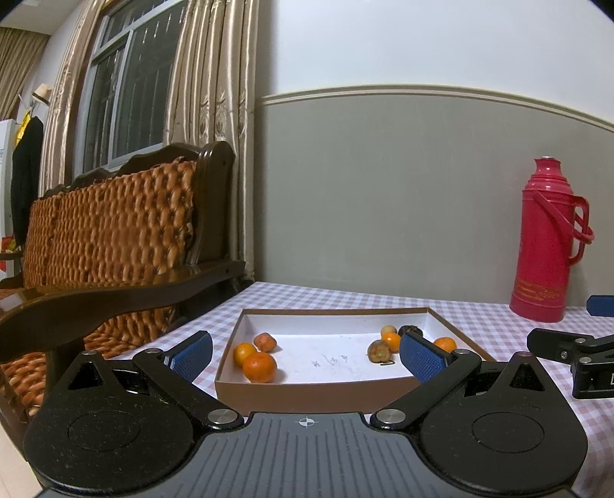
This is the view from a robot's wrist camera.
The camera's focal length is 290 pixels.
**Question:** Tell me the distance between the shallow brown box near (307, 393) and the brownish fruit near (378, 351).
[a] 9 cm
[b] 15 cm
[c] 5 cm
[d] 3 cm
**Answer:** [b]

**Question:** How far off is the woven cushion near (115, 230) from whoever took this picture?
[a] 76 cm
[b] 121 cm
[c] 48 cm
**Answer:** [a]

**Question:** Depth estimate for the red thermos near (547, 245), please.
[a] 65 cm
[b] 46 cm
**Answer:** [b]

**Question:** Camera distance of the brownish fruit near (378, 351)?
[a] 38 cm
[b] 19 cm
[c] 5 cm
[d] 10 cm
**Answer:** [a]

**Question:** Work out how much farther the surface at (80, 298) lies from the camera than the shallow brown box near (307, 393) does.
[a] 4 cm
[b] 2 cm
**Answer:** [a]

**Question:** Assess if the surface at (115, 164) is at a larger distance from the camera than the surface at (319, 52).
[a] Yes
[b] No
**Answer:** [a]

